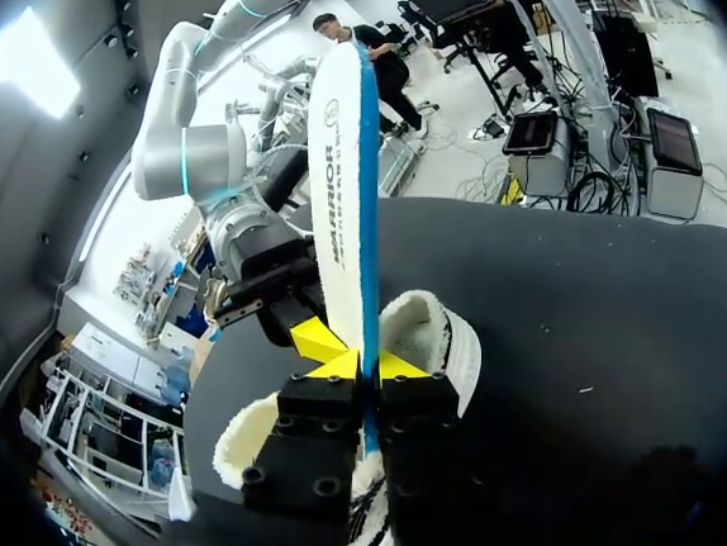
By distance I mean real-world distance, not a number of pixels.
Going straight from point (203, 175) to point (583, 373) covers 38 cm.
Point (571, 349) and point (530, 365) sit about 3 cm from each other.
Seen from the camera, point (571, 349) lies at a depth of 12 cm.
